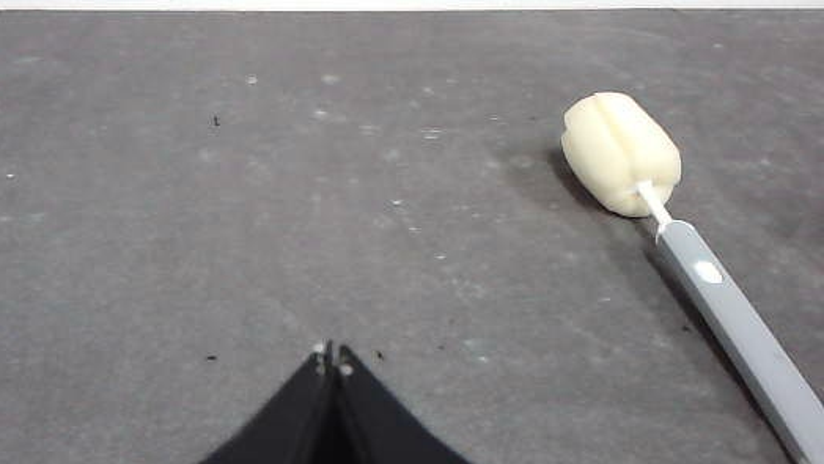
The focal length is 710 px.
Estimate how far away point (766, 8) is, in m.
0.815
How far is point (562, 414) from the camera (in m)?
0.286
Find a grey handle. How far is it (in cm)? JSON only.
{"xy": [787, 398], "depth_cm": 27.7}
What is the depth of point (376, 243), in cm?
38.6
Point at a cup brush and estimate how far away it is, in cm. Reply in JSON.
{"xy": [626, 161], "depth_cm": 39.9}
